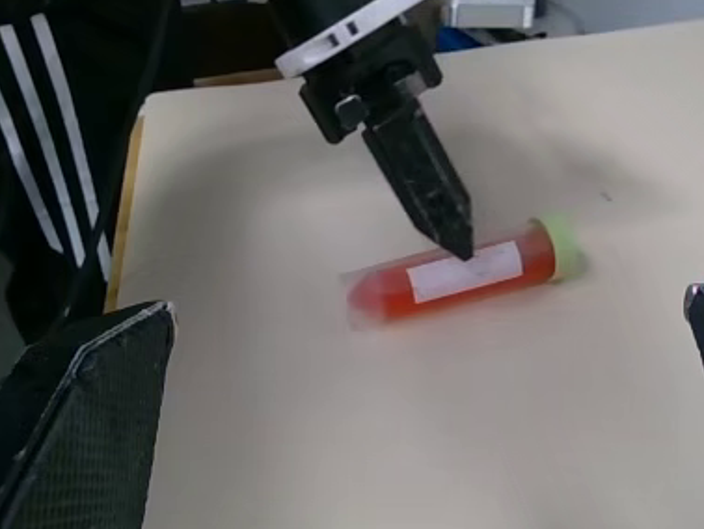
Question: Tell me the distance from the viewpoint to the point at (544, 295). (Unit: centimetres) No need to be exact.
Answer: The estimated depth of the point at (544, 295) from the camera is 35cm.

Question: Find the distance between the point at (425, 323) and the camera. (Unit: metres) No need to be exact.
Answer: The camera is separated from the point at (425, 323) by 0.34m.

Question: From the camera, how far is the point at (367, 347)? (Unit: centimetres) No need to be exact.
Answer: Along the camera's viewing axis, the point at (367, 347) is 33cm out.

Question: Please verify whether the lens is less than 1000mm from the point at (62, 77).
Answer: Yes.

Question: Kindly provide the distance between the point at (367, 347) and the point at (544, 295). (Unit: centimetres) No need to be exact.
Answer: The actual distance between the point at (367, 347) and the point at (544, 295) is close to 9cm.

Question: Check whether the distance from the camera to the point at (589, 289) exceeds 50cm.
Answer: No.

